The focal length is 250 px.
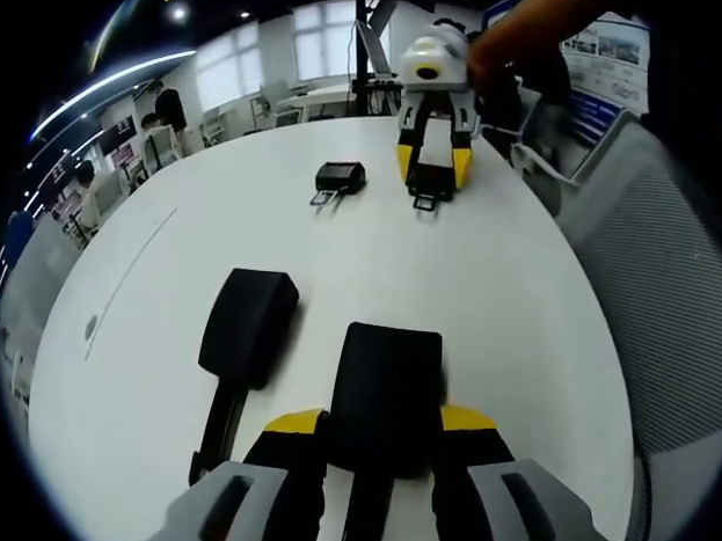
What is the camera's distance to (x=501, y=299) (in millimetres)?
155

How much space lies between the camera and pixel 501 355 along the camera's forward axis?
12.8 centimetres

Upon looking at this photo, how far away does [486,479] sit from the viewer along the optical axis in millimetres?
42

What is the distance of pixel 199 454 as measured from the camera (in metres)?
0.091

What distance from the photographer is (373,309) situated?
0.160 metres

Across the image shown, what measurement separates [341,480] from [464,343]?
0.107 metres

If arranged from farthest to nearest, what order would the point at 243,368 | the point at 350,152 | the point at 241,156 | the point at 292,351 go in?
the point at 241,156 → the point at 350,152 → the point at 292,351 → the point at 243,368

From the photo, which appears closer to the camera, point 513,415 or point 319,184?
point 513,415

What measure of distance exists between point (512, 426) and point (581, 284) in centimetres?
15.0

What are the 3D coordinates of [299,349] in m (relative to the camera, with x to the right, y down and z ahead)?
(-0.039, 0.049, 0.145)

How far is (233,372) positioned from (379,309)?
0.100m

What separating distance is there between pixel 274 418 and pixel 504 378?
0.138 metres

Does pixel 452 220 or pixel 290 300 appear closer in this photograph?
pixel 290 300

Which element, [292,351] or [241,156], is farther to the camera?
[241,156]

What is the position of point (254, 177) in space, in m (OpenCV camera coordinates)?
(-0.168, -0.148, 0.342)

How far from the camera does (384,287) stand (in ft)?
0.566

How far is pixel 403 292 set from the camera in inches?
6.61

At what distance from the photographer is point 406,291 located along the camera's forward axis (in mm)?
168

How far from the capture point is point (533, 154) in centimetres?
58.4

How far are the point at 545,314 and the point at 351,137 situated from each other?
441 millimetres

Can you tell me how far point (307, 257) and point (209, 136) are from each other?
413.7 cm

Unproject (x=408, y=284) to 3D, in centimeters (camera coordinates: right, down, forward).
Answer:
(3.4, 1.0, 17.2)

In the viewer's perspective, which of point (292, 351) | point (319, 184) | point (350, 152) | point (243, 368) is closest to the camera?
point (243, 368)
